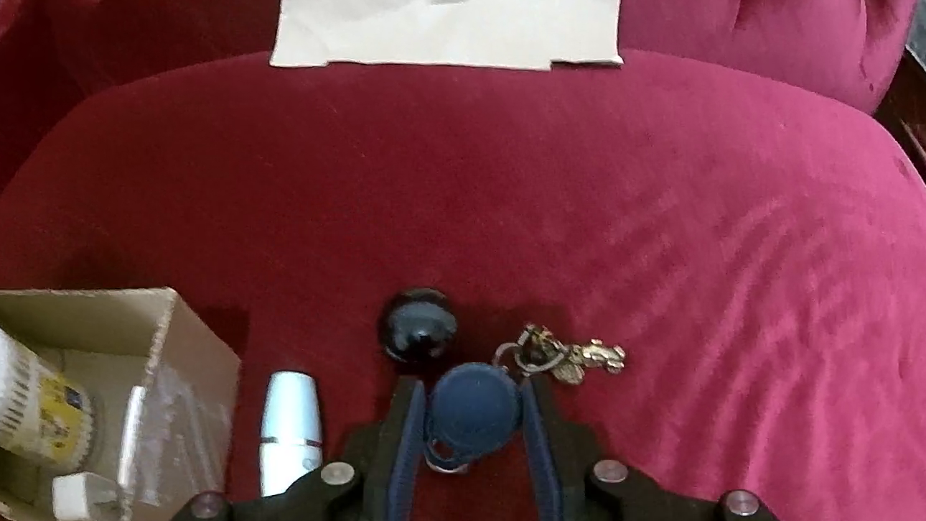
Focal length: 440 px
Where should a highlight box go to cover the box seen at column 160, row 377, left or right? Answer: left
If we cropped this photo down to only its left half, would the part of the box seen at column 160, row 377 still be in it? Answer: yes
